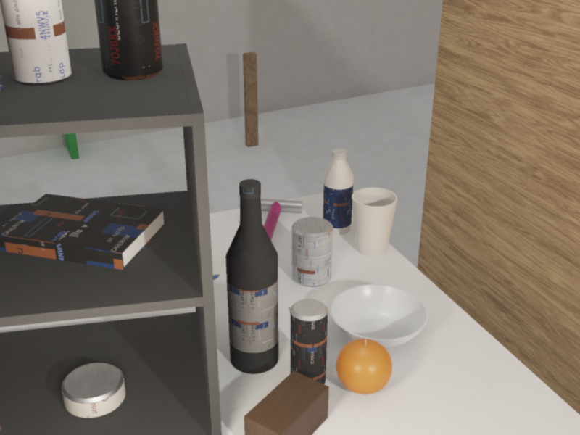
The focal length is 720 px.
Distance of the bowl @ (379, 314) relative to the bottle @ (252, 288) (inches)? 11.6 inches
Which has the larger depth value, the bottle @ (252, 288) or the can @ (312, 251)? the can
Depth check: which is nearer the camera, the bowl @ (379, 314) or the spot at pixel (14, 234)? the spot at pixel (14, 234)
What's the distance to the spot at pixel (334, 311) from the camera position (inches)? 46.9 inches
In this picture, how far from the camera is the spot at pixel (26, 220) (inches)? 38.6 inches
Given 300 inches, is the spot at pixel (175, 184) nearer the camera than that? Answer yes or no. yes
Work out how far the spot at pixel (457, 379) is from the camera's viewpoint. [inches] 43.0 inches
Can you tell how far the spot at pixel (127, 323) is from the camera (inches)? 47.1 inches
